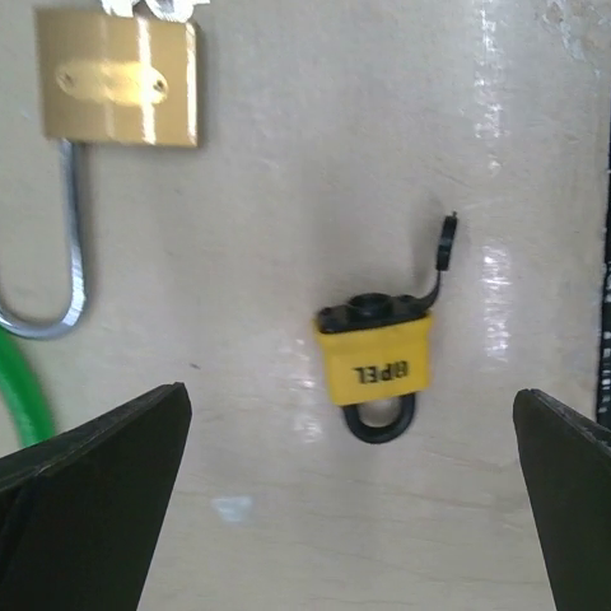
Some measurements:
Is the claim 'the brass padlock at (117, 63) is not on the left side of the photo' correct? -> no
With a barrier placed midway between the brass padlock at (117, 63) and the yellow padlock at (372, 331), which side of it in the image, left or right, would the arm reach to grab the yellow padlock at (372, 331)? -> right
